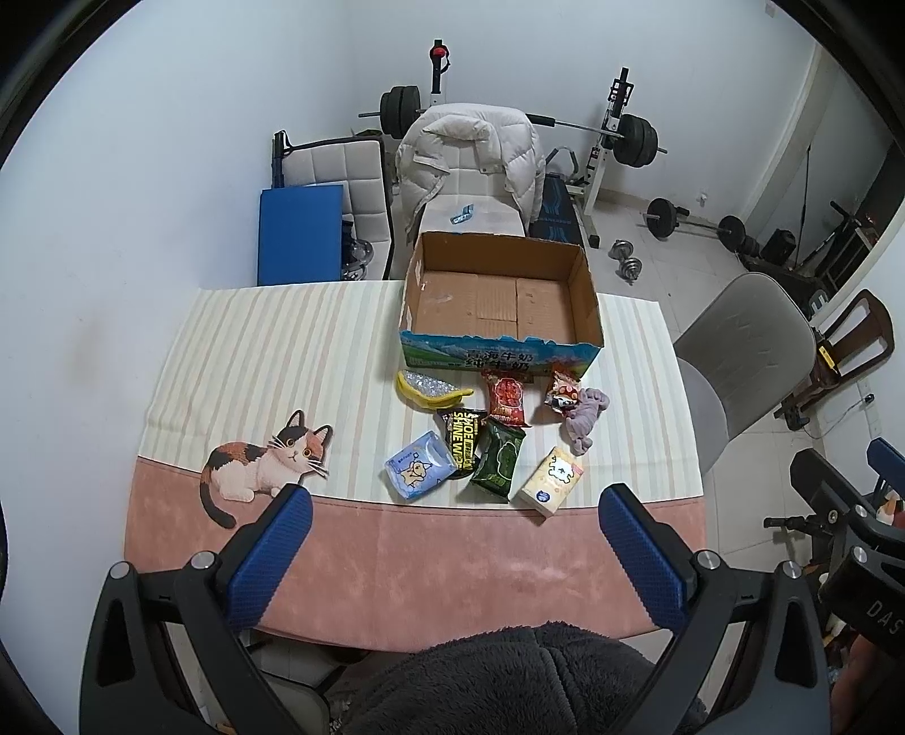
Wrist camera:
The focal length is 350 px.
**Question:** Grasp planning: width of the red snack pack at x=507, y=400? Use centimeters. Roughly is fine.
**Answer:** 6 cm

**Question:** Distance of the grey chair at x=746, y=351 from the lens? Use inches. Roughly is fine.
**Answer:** 31 in

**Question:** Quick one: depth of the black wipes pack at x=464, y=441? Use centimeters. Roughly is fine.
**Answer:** 54 cm

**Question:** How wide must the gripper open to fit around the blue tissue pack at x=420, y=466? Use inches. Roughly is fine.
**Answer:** 4 in

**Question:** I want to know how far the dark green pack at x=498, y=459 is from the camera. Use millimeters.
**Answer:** 504 mm

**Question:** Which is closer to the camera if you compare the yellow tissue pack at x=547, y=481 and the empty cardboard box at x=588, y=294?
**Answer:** The yellow tissue pack

